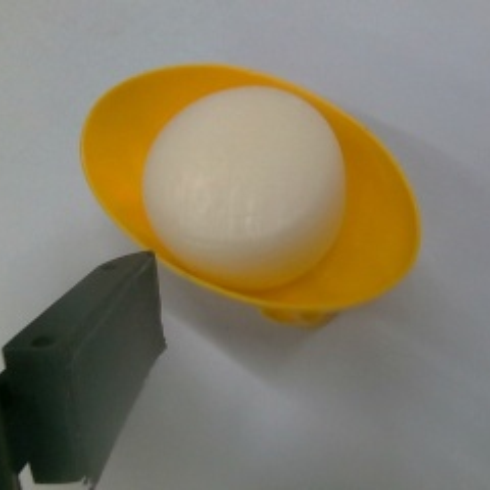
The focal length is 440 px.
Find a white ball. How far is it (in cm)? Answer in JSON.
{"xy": [243, 178], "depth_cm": 13.0}
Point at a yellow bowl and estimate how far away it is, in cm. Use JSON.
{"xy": [370, 260], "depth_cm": 14.4}
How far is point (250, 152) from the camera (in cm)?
13.2
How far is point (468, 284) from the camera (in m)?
0.175
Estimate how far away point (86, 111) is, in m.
0.240
